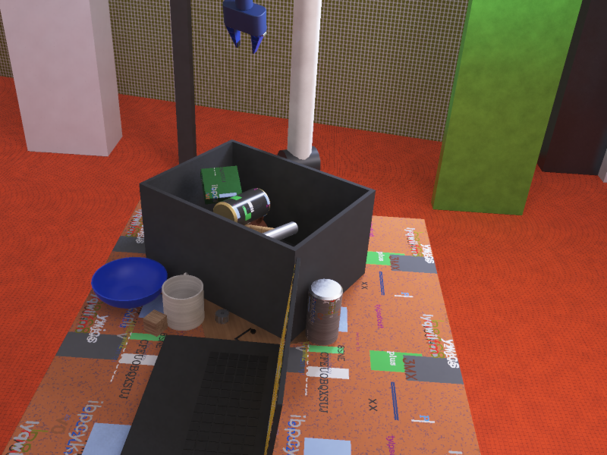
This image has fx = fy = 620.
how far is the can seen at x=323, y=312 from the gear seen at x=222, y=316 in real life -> Best guess: 0.22 m.
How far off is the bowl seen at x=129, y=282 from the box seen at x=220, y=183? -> They're about 0.29 m apart.
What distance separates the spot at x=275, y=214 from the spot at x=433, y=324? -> Looks like 0.47 m.
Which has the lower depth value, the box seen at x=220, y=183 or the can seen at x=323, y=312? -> The can, it seems.
